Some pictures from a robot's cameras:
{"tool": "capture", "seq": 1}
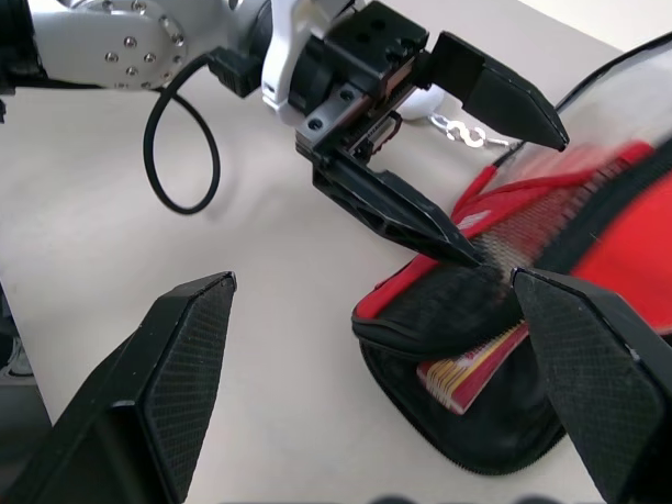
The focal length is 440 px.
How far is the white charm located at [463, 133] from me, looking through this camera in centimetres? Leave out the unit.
35.6

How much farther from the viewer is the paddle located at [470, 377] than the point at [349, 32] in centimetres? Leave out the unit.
2.9

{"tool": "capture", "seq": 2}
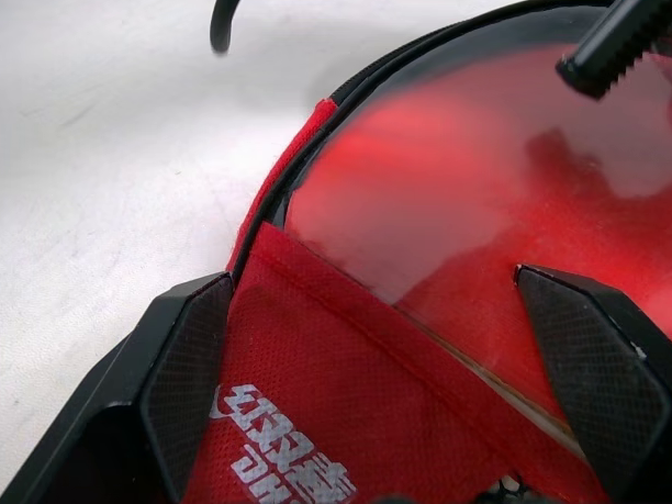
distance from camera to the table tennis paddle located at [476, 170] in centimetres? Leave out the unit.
11.7

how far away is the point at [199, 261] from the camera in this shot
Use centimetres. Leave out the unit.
14.9

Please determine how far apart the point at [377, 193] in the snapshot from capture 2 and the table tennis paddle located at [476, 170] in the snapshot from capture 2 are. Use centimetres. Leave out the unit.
2.8

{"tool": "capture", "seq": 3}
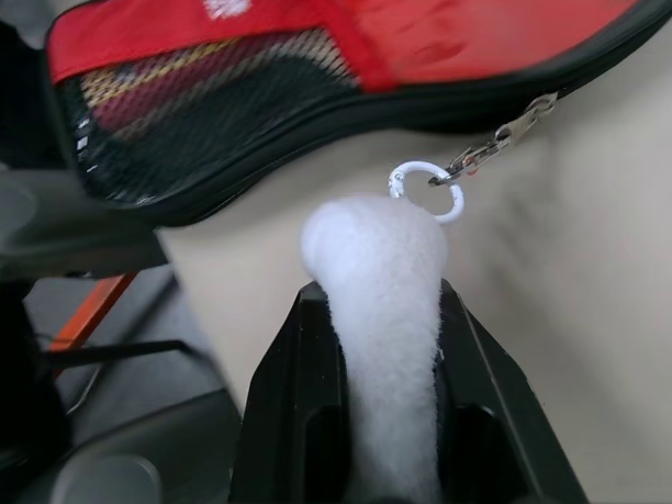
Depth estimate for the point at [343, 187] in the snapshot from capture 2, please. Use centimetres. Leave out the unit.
11.3

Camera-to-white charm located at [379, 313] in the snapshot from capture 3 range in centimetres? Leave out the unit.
6.5

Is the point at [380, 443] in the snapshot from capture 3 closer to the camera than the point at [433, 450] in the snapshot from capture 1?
yes

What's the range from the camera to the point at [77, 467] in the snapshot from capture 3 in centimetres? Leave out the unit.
27.6

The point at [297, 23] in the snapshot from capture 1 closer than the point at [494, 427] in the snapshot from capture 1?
yes

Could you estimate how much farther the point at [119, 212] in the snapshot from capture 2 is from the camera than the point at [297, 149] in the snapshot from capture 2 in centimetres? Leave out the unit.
4.8

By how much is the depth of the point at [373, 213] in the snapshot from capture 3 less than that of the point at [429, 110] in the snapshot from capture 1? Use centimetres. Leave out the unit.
28.3

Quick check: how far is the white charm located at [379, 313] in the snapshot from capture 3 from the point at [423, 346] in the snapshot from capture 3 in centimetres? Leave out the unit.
0.8

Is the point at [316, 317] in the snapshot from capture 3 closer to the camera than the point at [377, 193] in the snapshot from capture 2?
yes

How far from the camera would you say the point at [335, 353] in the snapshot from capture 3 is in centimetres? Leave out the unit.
6.4

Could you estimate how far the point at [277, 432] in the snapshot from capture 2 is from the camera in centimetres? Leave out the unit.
8.5

